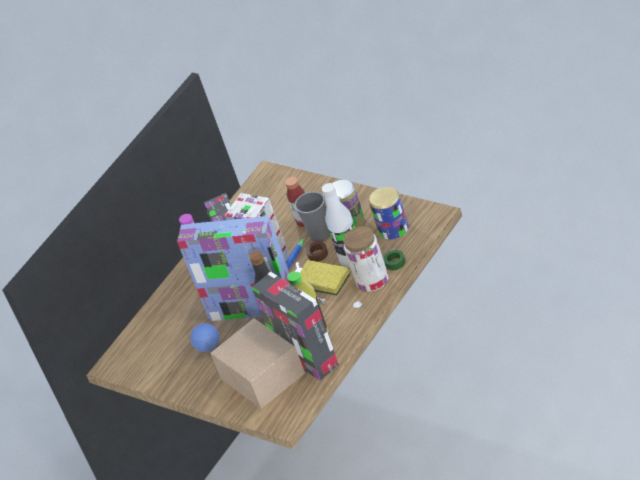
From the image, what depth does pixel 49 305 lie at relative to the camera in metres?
4.972

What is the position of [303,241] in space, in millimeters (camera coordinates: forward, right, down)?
(5079, -39, 4)

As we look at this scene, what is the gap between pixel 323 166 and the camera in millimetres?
6477

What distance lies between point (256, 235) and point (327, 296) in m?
0.280

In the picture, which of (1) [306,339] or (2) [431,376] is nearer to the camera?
(1) [306,339]

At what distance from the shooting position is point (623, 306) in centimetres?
574.4

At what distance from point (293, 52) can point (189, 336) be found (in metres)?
2.157

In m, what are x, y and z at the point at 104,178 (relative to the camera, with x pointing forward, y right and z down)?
(5.049, -0.513, -0.146)

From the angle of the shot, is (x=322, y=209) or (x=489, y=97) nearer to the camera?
(x=322, y=209)

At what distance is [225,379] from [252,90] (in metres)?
2.189

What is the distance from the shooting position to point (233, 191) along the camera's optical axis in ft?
18.011

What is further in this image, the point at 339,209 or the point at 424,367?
the point at 424,367

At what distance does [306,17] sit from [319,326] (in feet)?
8.389

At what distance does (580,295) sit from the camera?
5.814m

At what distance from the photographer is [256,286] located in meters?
4.698

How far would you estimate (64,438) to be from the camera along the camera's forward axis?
232.75 inches

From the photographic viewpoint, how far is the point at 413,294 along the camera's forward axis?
5.979 meters
